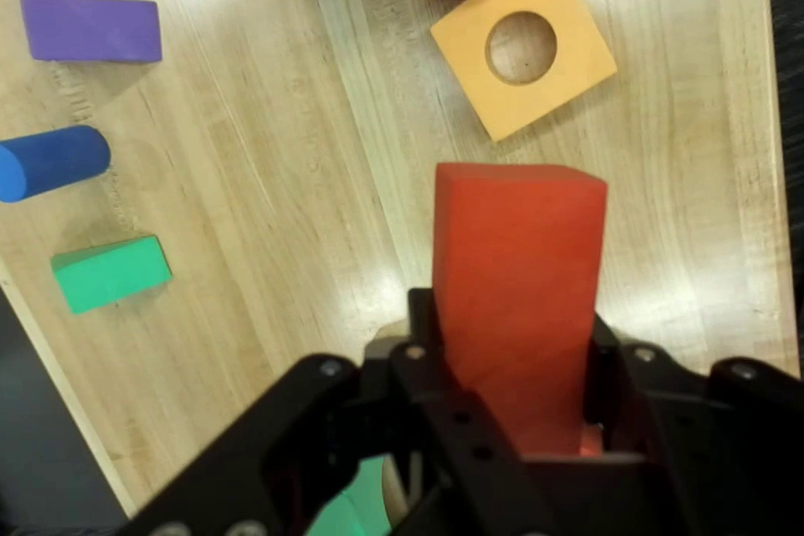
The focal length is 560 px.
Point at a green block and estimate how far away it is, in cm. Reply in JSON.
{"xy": [107, 271], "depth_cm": 41.6}
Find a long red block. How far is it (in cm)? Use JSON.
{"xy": [518, 211], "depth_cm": 12.7}
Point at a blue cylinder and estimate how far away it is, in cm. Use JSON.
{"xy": [26, 165], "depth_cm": 34.4}
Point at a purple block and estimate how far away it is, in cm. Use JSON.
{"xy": [80, 29], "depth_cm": 34.3}
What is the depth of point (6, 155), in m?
0.339
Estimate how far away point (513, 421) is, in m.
0.141
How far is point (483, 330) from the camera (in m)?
0.135
